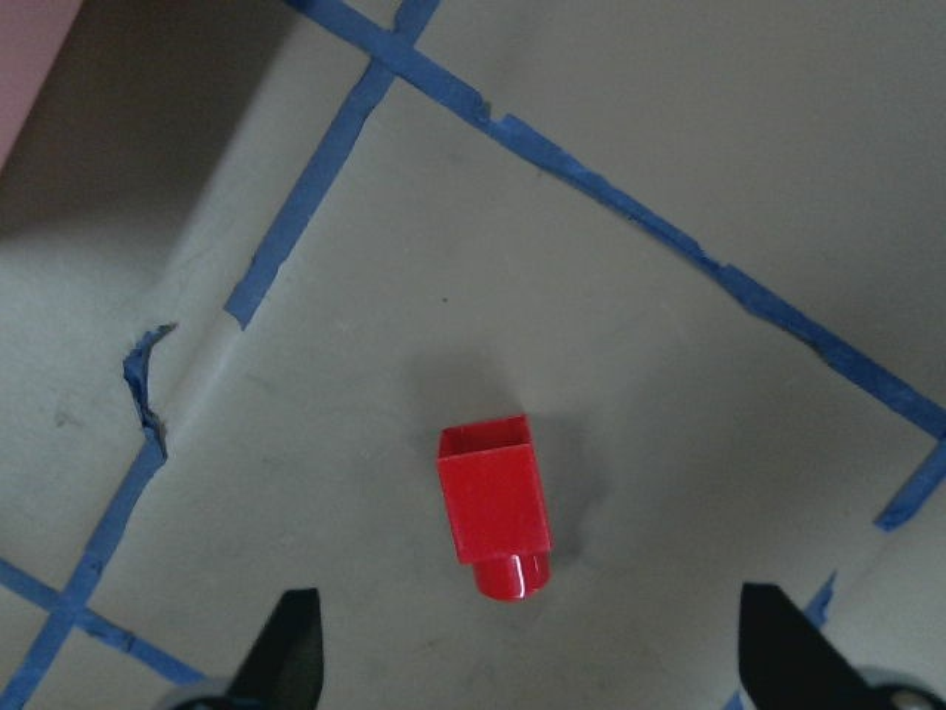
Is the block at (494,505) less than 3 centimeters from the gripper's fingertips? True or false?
False
